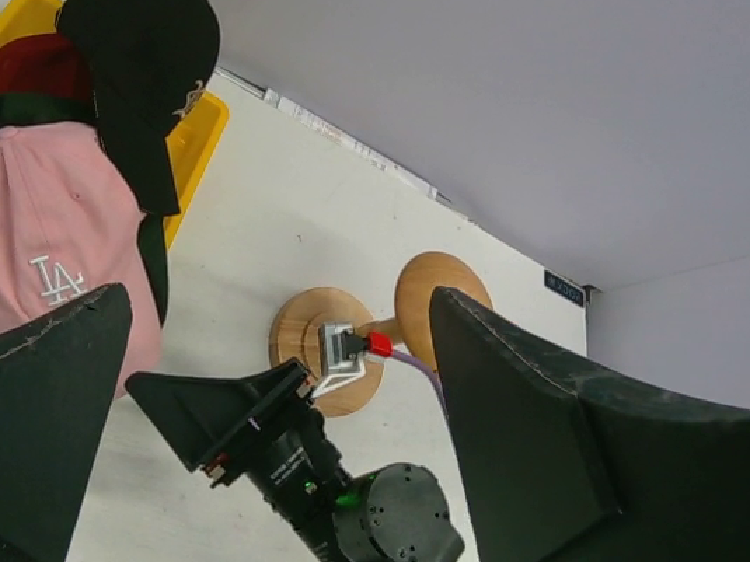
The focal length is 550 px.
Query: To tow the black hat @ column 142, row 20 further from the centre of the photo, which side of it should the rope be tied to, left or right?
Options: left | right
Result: left
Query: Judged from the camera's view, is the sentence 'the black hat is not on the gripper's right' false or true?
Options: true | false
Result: true
